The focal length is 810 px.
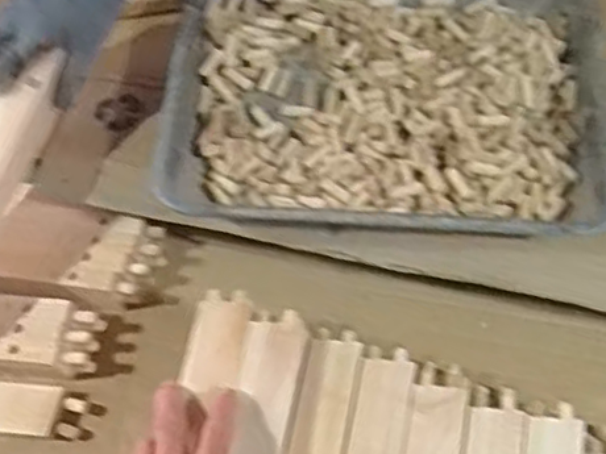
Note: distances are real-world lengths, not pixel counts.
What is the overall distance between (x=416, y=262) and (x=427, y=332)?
3.12 inches

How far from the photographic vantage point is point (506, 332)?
2.428ft

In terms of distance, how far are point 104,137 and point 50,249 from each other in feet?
0.381

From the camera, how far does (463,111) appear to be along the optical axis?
0.720 metres

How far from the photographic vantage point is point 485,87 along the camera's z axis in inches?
28.84

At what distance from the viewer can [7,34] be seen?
2.272 feet

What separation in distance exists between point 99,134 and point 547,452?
0.482 meters

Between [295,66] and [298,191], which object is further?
[295,66]

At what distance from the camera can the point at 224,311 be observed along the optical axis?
0.658m

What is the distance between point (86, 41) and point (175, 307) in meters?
0.255

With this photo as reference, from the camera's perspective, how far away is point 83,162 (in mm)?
763

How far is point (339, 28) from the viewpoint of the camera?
0.788 metres

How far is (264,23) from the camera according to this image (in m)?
0.800

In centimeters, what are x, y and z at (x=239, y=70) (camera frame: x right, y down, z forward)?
(-6.0, -14.7, 76.6)

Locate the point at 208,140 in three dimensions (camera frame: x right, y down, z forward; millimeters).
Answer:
(-84, -78, 728)

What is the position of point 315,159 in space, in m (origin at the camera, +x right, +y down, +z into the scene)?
(0.011, -0.059, 0.715)

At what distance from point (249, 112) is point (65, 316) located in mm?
248

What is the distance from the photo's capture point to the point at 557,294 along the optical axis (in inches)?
27.98

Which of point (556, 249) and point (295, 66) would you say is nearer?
point (556, 249)

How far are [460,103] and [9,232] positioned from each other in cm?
42.7

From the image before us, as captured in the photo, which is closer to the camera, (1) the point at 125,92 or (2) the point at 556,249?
(2) the point at 556,249
